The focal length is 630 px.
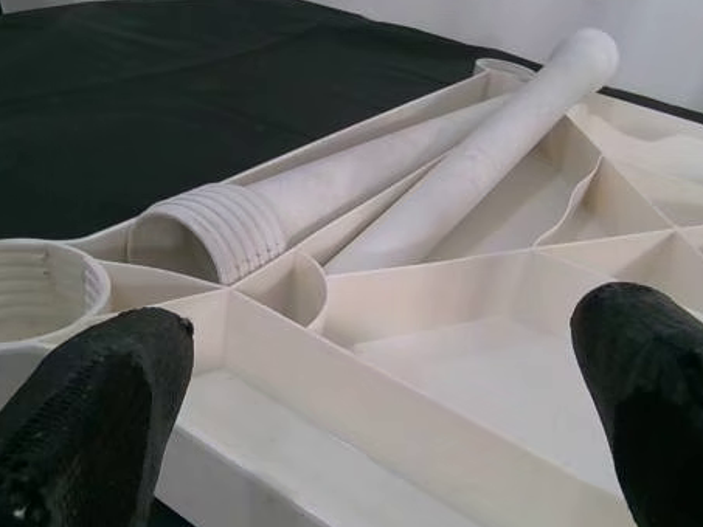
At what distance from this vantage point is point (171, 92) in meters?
0.430

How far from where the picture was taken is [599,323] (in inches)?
3.67

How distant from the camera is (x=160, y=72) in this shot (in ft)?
1.500

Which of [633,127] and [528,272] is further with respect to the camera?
[633,127]

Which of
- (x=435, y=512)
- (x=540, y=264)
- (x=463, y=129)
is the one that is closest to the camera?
(x=435, y=512)

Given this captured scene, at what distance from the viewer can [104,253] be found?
0.683 feet

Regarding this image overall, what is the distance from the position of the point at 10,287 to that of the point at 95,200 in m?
0.119

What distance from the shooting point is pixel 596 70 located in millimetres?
434

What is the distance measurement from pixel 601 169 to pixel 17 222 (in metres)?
0.297

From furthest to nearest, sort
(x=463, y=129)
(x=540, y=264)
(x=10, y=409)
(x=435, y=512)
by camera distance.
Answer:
1. (x=463, y=129)
2. (x=540, y=264)
3. (x=435, y=512)
4. (x=10, y=409)

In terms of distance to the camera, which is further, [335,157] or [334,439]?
[335,157]

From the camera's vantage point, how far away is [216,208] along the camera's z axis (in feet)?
0.710

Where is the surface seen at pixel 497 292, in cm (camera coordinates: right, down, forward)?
(5.8, 1.1, 25.5)

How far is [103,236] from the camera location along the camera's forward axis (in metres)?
0.206

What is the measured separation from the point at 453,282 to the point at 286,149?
176mm

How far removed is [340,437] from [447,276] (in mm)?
85

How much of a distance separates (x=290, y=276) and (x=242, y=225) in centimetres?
2.5

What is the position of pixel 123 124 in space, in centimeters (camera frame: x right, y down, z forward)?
(-13.7, -8.3, 37.2)

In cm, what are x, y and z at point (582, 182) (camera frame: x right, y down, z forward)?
(12.4, -4.4, 34.2)

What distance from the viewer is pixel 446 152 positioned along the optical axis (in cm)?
33.2

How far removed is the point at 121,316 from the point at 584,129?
1.208 ft

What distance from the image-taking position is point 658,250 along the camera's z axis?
0.280 metres

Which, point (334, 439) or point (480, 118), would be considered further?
point (480, 118)
